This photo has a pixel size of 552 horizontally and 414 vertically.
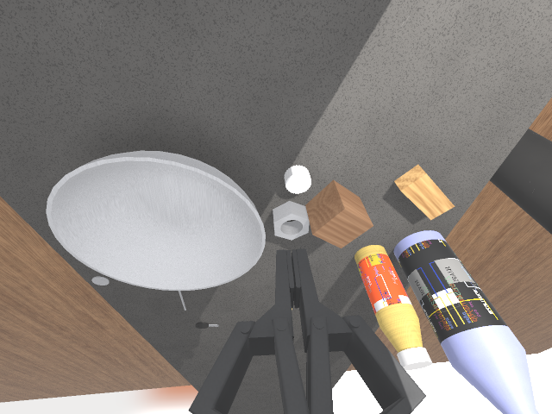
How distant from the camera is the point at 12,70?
0.556 ft

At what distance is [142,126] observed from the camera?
0.203 m

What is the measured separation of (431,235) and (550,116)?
133.5 centimetres

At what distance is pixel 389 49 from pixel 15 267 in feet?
7.259

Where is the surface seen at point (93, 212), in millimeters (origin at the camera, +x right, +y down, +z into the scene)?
(-169, 5, 229)

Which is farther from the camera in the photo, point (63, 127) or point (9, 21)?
point (63, 127)

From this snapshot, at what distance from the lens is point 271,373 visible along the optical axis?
777 mm

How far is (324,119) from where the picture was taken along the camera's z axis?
0.694 ft

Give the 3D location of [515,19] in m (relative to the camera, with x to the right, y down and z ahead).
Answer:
(0.166, -0.130, 0.172)

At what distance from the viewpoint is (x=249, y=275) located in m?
0.373

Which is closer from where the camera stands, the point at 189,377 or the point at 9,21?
the point at 9,21

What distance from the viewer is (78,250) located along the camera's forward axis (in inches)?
8.88

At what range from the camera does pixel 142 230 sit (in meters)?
0.272

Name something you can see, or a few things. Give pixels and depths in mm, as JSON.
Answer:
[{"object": "coin", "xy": [100, 280], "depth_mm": 348}, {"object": "block", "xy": [423, 192], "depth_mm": 258}, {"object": "cap", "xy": [297, 179], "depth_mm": 238}, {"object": "nut", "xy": [293, 226], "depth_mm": 291}, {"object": "bottle", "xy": [392, 306], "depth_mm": 282}, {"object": "cube", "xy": [337, 215], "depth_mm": 232}]

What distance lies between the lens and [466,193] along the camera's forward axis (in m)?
0.287

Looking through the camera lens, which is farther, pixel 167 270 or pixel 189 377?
pixel 189 377

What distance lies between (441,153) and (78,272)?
1.513 ft

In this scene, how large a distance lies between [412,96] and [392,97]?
0.055 ft
